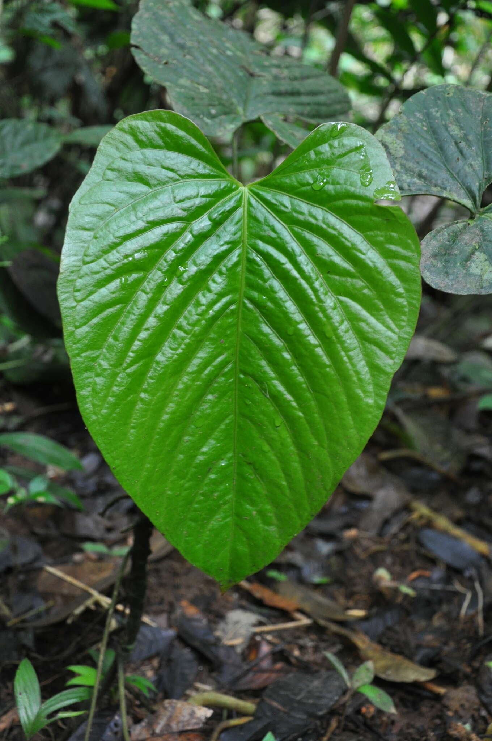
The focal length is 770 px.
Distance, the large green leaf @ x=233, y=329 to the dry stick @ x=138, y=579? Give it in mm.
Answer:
193 millimetres.
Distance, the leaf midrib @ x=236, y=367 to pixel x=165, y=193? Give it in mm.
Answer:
95 millimetres.
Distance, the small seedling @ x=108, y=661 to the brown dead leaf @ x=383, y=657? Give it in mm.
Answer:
208 millimetres.
